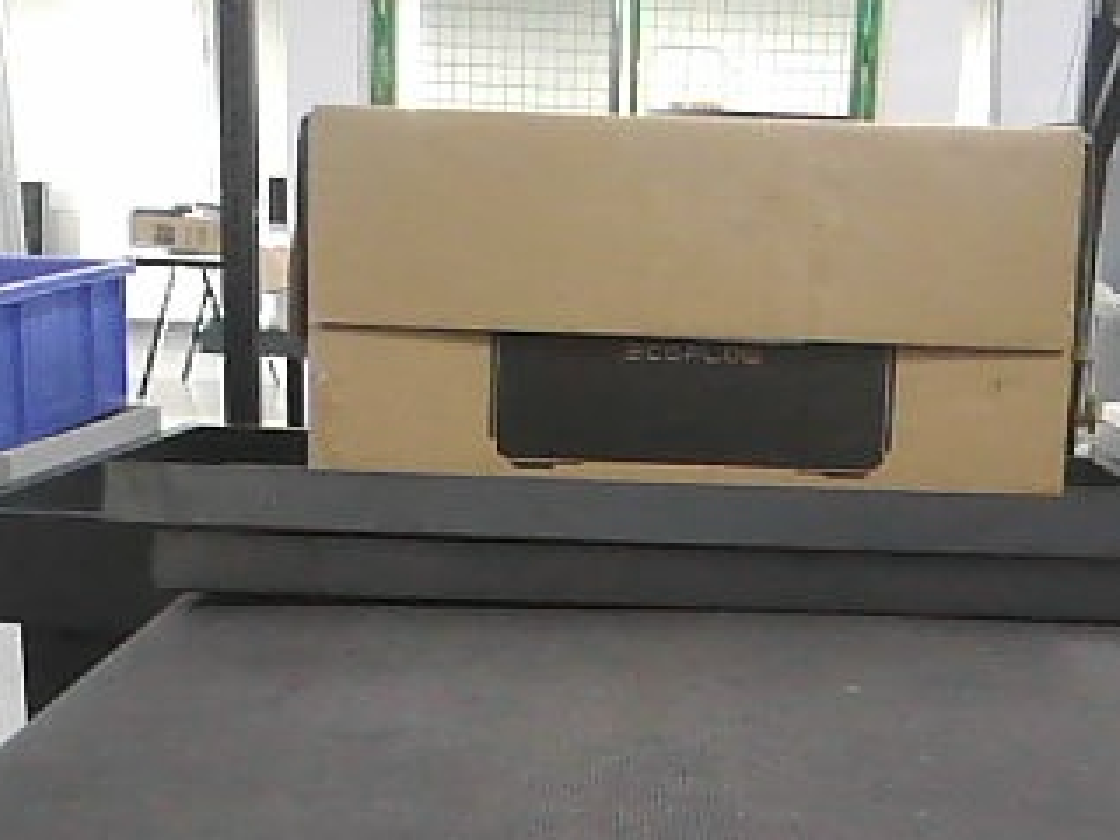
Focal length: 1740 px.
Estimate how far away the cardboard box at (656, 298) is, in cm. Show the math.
Physical size ≈ 47.1 cm
Opposite edges: (302, 287), (1071, 312)
Size in the image = sqrt((1071 - 302)^2 + (312 - 287)^2) = 769 px
Depth = focal length * physical size / size in the image = 1740 * 47.1 / 769 = 106.6 cm
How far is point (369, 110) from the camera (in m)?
1.03
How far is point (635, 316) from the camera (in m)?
1.04
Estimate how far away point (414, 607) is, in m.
1.06
